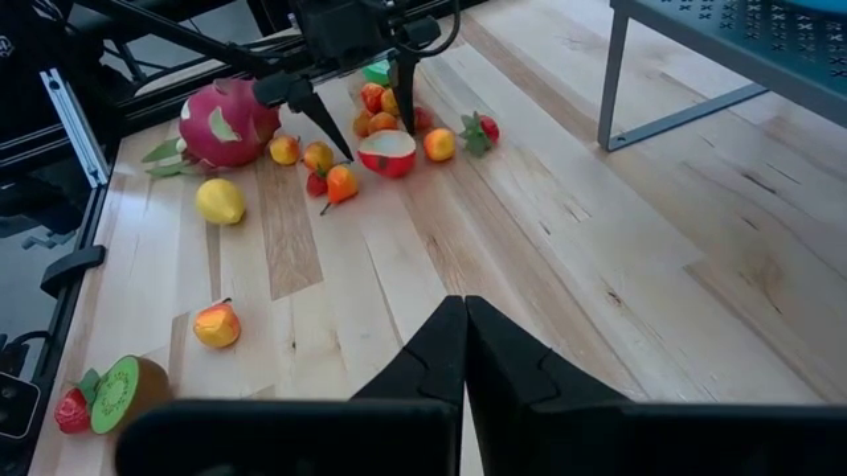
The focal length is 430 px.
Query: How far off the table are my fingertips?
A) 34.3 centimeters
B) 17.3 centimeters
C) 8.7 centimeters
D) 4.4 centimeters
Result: B
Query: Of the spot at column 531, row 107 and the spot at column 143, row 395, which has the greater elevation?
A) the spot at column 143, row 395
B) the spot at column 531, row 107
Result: A
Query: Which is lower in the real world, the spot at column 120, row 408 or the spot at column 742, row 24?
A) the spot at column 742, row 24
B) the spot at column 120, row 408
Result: B
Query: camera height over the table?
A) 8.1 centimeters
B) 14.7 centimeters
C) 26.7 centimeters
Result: C
